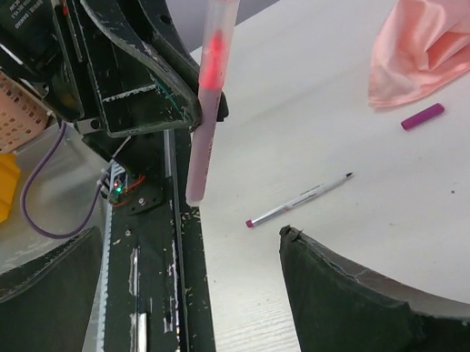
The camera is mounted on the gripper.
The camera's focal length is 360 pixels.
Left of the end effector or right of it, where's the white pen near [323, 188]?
right
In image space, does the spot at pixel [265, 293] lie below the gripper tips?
yes
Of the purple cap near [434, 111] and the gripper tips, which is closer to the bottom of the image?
the gripper tips
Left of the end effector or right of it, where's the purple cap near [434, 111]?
right
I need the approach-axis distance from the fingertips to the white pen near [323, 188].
0.182 m
